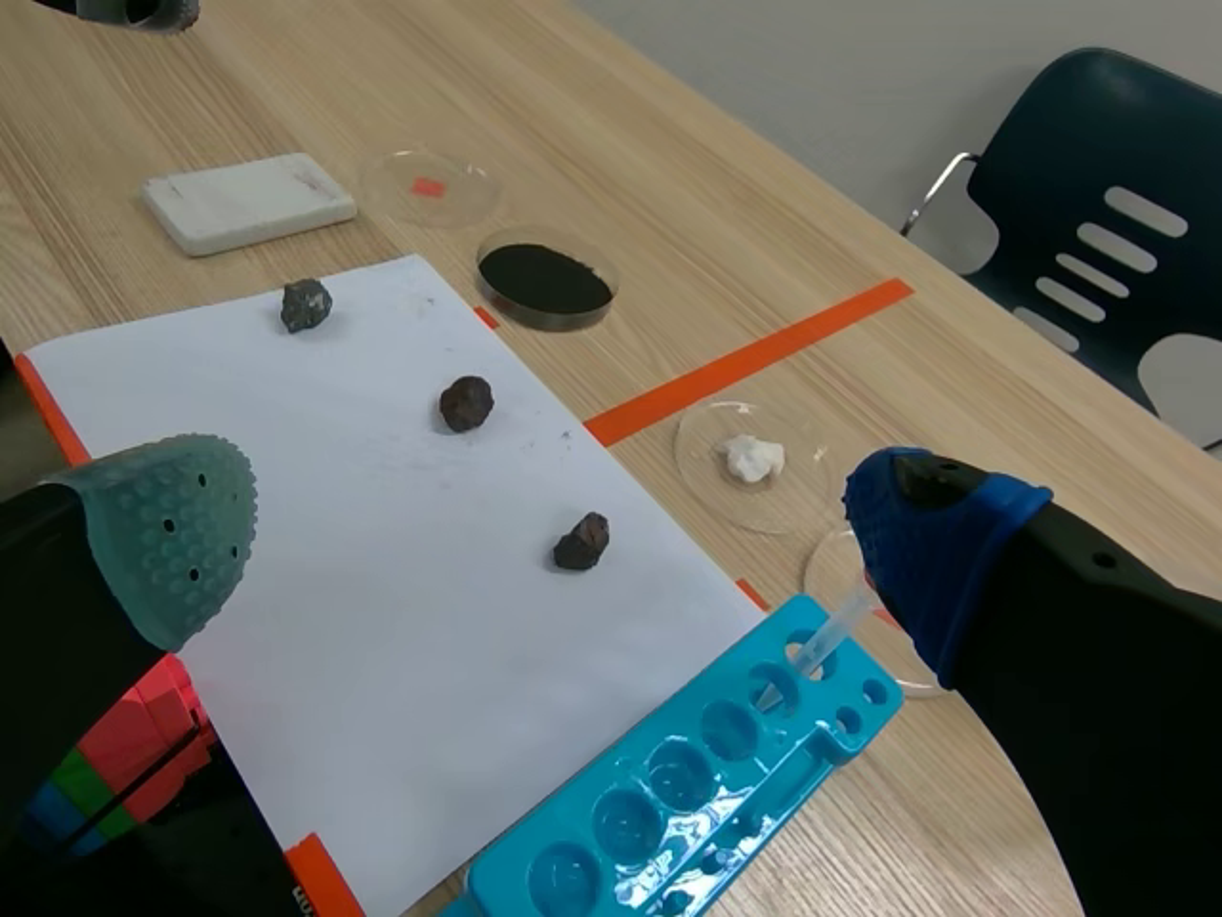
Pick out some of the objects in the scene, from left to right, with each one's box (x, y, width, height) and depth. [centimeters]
white paper sheet: [29, 258, 731, 659]; 31.8 cm
dark rock: [281, 279, 51, 55]; 38.5 cm
clear petri dish: [363, 147, 137, 80]; 50.8 cm
dark rock: [439, 376, 56, 56]; 36.8 cm
clear petri dish: [477, 225, 144, 106]; 47.2 cm
black powder: [479, 243, 134, 72]; 47.1 cm
dark rock: [552, 512, 57, 59]; 33.2 cm
clear petri dish: [674, 399, 158, 136]; 40.8 cm
white cotton ball: [718, 434, 67, 49]; 40.0 cm
clear petri dish: [804, 527, 143, 170]; 38.2 cm
dark blue chair: [901, 50, 321, 361]; 97.1 cm

